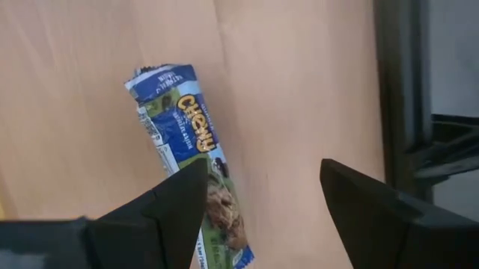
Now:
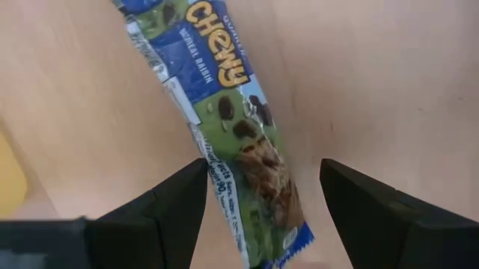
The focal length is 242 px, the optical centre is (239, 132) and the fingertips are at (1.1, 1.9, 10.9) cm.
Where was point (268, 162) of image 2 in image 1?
[225, 202]
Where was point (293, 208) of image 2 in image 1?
[240, 234]
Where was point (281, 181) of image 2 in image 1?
[233, 215]
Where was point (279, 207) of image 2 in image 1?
[231, 234]
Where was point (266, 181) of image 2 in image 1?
[222, 216]
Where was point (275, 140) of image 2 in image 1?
[230, 187]
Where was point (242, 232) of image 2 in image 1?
[204, 254]
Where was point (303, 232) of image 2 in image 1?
[246, 253]
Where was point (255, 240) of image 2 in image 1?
[213, 260]
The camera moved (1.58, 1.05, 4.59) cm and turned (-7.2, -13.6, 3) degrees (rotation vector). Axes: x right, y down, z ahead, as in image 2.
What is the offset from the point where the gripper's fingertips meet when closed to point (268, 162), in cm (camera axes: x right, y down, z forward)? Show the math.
Same point in image 1: (225, 202)
Lens distortion: small
Without the rotation = (225, 202) rotated by (7.2, 13.6, -3) degrees = (285, 170)
Disparity in x = 285 - 268 = 17 px
Pixels from centre = 285 - 239 = 46 px
Depth = (focal length * move right - pixels from centre * move ahead) / disparity = (242 * 1.58 - 46 * 4.59) / 17 = (382.36 - 211.14) / 17 = 171.22 / 17 = 10.1 cm
Right of the camera = (x - centre x) * depth / focal length = (268 - 239) * 10.1 / 242 = 1.2 cm
Down from the camera = (y - centre y) * depth / focal length = (162 - 132) * 10.1 / 242 = 1.3 cm
Offset = (right, down, depth) - fingertips = (1.2, 1.3, 10.1) - (1.1, 1.9, 10.9) = (0.1, -0.6, -0.8) cm
Would the fingertips close on that exact spot? yes
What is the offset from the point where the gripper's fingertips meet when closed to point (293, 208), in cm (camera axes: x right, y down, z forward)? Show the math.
Same point in image 1: (240, 234)
Lens distortion: small
Without the rotation = (240, 234) rotated by (7.2, 13.6, -3) degrees = (302, 201)
Disparity in x = 302 - 293 = 9 px, too small to triangulate
Depth ≈ 10.3 cm
Right of the camera = (x - centre x) * depth / focal length = (293 - 239) * 10.3 / 242 = 2.3 cm
Down from the camera = (y - centre y) * depth / focal length = (208 - 132) * 10.3 / 242 = 3.2 cm
Offset = (right, down, depth) - fingertips = (2.3, 3.2, 10.3) - (1.1, 1.9, 10.9) = (1.2, 1.3, -0.6) cm
Would the fingertips close on that exact spot? maybe
